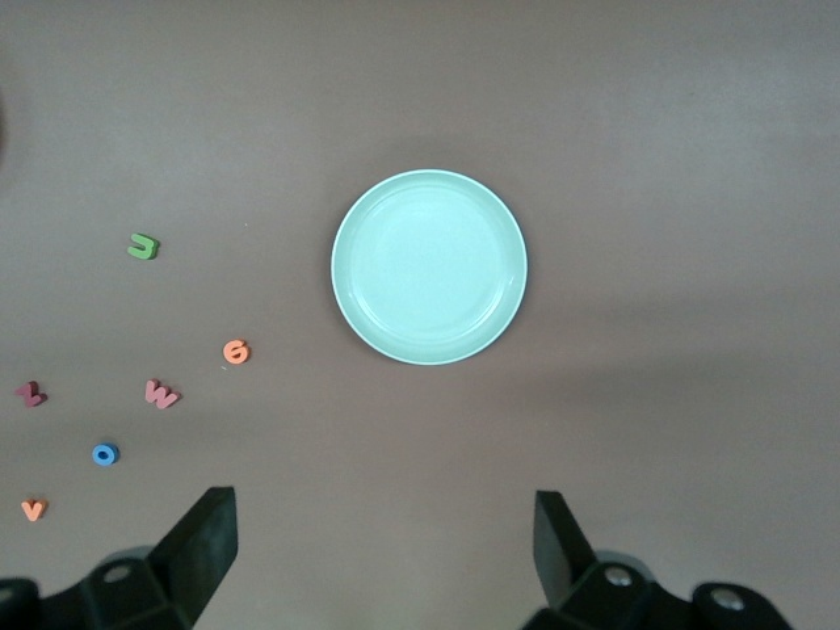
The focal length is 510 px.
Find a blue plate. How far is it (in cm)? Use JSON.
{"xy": [429, 261], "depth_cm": 53.4}
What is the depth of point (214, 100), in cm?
50.5
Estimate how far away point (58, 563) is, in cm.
60.8
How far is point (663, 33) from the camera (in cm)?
49.5
